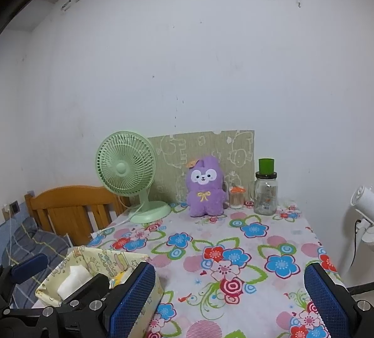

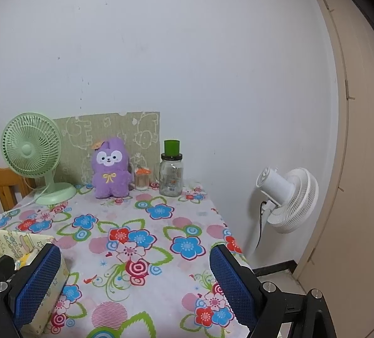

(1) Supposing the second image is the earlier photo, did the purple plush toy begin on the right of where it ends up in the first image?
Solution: no
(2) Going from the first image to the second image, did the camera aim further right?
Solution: yes
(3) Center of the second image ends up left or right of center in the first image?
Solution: right
